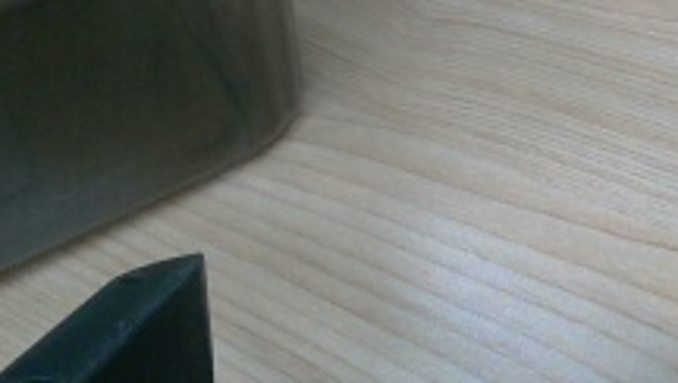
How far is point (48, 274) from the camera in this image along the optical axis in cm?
17.2

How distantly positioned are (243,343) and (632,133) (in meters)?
0.11

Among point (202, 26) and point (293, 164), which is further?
point (202, 26)

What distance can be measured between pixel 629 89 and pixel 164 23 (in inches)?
5.80

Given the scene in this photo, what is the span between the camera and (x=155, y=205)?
183mm

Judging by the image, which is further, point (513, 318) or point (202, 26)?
point (202, 26)

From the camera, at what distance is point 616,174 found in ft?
0.55

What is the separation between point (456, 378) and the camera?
135 millimetres

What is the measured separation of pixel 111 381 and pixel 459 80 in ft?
0.49

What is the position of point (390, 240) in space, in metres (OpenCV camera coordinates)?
(0.013, 0.012, 0.163)

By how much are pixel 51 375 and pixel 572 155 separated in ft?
0.46

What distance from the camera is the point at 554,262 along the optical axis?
15.1 cm

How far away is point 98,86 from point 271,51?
0.05 meters

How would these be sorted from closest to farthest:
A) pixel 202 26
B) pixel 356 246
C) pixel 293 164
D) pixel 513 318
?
pixel 513 318 → pixel 356 246 → pixel 293 164 → pixel 202 26

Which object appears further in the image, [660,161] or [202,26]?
[202,26]

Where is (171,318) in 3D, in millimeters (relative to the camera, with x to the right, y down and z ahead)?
(-20, 16, 84)

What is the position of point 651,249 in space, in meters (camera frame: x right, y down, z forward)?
(0.072, 0.013, 0.149)

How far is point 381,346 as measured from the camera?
0.470ft

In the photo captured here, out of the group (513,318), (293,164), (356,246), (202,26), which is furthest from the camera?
(202,26)

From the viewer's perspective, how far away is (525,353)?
137 mm

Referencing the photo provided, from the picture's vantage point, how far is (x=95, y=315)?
79 millimetres

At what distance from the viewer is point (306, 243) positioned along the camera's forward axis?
0.545 feet
